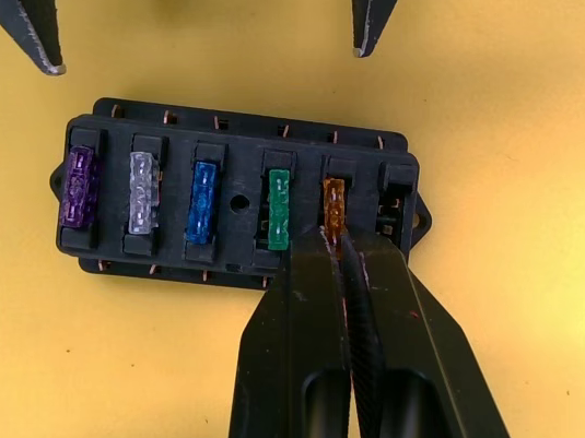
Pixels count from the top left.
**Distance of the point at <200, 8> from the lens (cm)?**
Close to 12.8 centimeters.

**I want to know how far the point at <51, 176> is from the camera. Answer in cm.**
I'd say 12.4 centimeters.

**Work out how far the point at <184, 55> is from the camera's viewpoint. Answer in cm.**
It's about 12.8 centimeters away.

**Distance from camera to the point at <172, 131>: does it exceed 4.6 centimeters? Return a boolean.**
true

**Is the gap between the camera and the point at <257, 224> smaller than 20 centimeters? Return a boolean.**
true

